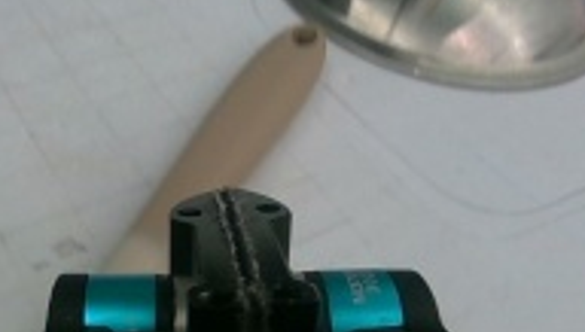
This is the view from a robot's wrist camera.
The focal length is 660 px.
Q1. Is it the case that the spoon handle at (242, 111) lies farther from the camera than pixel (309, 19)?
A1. No

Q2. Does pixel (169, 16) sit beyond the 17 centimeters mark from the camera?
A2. Yes

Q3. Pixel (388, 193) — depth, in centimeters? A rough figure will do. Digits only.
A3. 22

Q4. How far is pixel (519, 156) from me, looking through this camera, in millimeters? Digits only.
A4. 241

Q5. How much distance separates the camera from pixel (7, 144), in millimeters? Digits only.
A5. 196

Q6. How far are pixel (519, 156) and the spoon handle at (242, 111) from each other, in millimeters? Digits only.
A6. 95

